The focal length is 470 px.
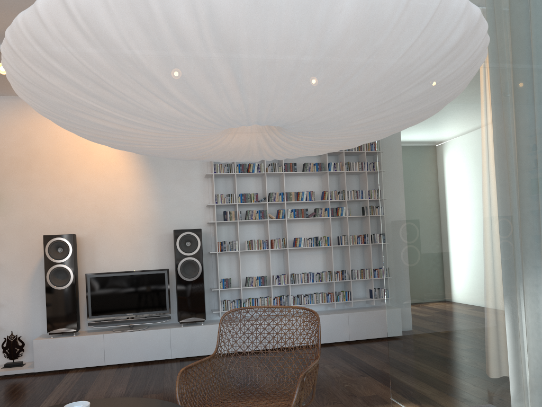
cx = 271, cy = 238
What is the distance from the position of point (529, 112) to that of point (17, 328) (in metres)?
4.85

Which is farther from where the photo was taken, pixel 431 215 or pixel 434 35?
pixel 431 215

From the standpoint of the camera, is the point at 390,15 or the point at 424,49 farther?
the point at 424,49

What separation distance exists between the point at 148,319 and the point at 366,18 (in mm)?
4368

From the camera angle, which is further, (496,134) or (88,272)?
(88,272)

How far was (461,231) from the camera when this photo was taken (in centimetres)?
238

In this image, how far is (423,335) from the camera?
2.79 m

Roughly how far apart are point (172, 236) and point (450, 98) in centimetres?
403

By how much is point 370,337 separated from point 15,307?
12.3ft

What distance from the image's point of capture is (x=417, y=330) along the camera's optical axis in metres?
2.85

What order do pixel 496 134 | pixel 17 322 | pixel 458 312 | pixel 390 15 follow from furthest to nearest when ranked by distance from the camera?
pixel 17 322, pixel 458 312, pixel 496 134, pixel 390 15

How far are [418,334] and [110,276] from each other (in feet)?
10.6

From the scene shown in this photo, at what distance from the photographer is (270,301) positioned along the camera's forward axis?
513 cm

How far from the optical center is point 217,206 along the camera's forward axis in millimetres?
5227

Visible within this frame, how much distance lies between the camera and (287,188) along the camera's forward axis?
5.43 m

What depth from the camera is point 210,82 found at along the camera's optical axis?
1.10 metres

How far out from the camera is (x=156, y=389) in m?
3.77

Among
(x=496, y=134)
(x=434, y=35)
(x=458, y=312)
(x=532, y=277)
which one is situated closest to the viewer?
(x=434, y=35)

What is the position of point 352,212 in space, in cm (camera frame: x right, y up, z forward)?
(97, 32, 559)

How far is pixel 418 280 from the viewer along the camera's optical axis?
111 inches

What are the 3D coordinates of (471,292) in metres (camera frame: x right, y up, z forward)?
(1.00, -0.27, 2.32)

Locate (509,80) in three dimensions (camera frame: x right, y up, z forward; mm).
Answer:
(1021, 676, 1999)

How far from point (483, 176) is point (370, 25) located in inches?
57.2
